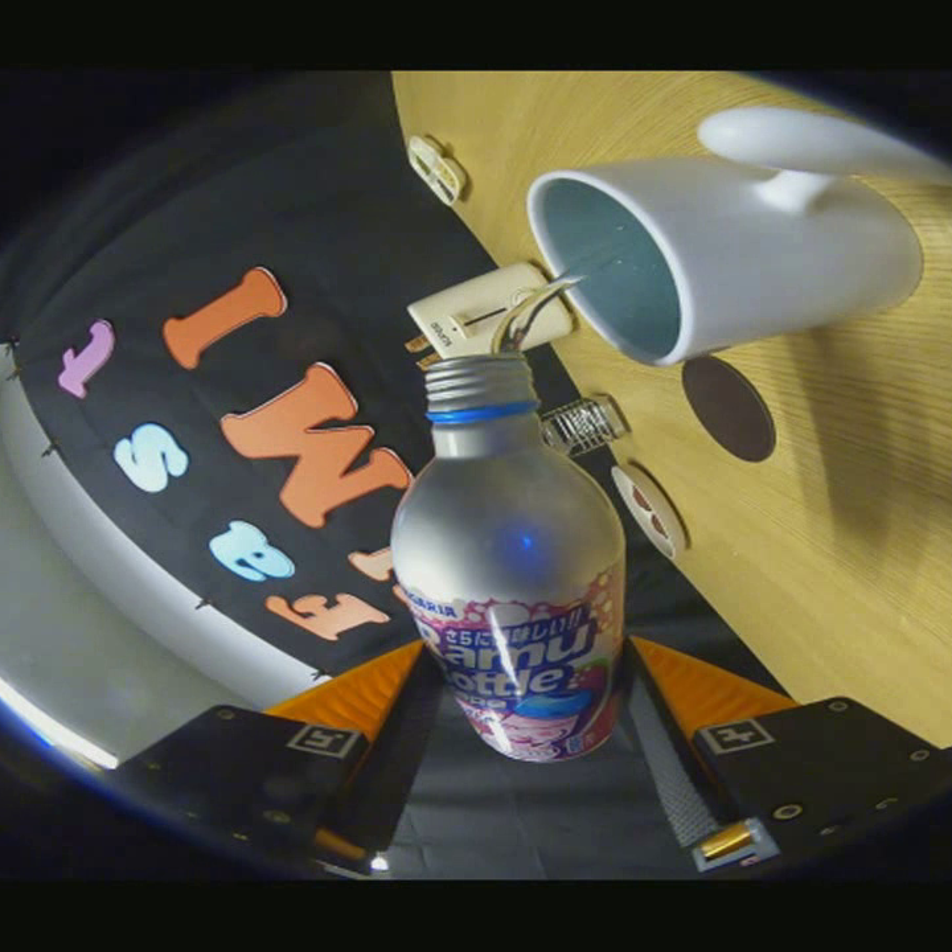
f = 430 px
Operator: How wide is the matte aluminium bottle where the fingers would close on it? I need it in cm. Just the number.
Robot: 6.1
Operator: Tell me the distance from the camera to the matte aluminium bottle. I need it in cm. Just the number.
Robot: 9.9
